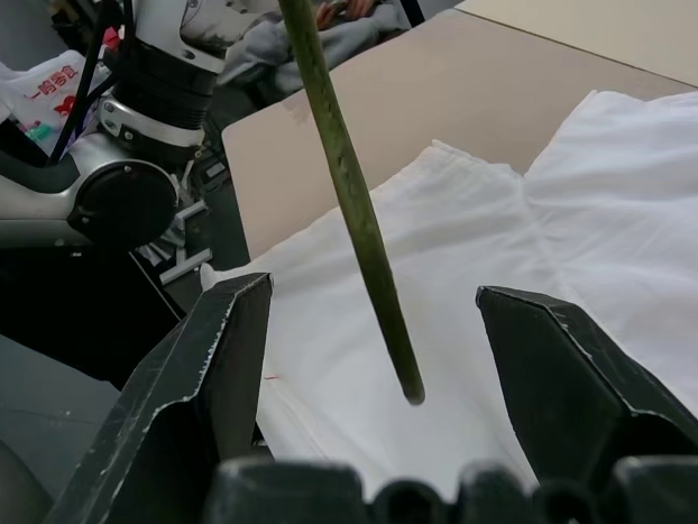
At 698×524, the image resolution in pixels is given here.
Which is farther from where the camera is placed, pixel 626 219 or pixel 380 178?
pixel 380 178

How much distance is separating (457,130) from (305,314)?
0.772ft

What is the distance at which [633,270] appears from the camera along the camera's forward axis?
0.257 m

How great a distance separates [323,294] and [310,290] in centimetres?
1.5

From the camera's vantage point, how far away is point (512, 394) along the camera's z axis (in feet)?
0.288

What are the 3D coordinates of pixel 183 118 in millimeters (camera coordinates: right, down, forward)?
(-107, -93, 285)

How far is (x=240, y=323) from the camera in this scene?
0.243 ft

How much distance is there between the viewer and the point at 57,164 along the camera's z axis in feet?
0.951

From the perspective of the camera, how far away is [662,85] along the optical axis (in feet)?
1.173

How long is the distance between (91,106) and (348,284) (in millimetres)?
211

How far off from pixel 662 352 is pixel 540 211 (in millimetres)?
126

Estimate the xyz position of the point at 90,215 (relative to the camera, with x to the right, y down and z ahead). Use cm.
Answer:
(-17.5, -3.1, 29.5)

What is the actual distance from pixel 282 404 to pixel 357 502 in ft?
0.798

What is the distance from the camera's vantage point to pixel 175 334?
0.067 metres

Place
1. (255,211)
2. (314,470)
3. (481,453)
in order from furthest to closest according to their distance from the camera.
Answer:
1. (255,211)
2. (481,453)
3. (314,470)

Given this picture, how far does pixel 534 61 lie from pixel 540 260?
11.13 inches

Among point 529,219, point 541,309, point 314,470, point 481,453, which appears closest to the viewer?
point 314,470

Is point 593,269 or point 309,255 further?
point 309,255

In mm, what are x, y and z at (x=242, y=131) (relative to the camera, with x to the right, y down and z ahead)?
(-152, -186, 634)

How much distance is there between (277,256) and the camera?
15.37 inches

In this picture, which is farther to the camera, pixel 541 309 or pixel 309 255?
pixel 309 255

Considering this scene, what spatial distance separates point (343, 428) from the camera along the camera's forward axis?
26.0 centimetres

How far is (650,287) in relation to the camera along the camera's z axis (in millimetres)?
246
